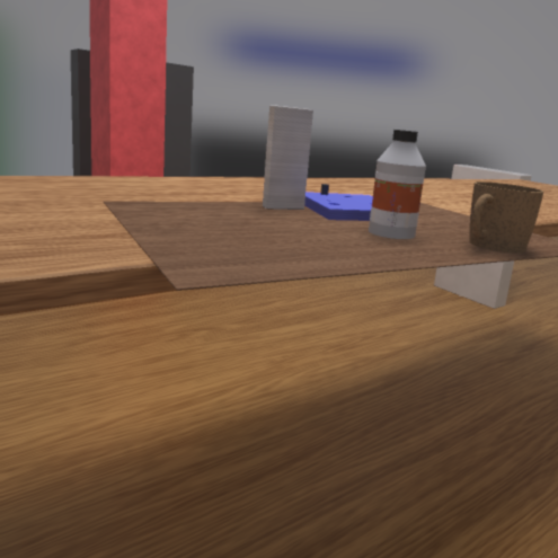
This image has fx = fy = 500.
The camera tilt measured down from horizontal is 18 degrees.
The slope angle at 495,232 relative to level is 83 degrees.
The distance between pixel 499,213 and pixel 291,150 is 30.3 cm.
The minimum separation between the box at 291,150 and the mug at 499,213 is 24.1 cm.
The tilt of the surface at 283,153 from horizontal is 90 degrees.
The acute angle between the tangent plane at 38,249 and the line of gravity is 90 degrees.
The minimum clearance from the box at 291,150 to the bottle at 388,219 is 13.2 cm.
